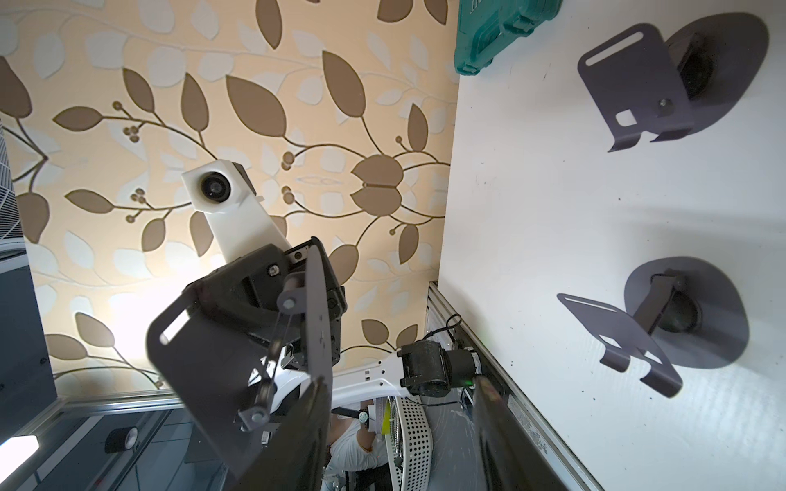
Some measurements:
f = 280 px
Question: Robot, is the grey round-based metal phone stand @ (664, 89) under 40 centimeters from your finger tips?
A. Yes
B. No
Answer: A

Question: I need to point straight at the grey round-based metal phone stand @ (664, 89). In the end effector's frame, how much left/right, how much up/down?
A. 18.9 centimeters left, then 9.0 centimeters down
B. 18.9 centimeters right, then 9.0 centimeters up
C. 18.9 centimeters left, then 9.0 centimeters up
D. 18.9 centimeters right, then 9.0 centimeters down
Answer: B

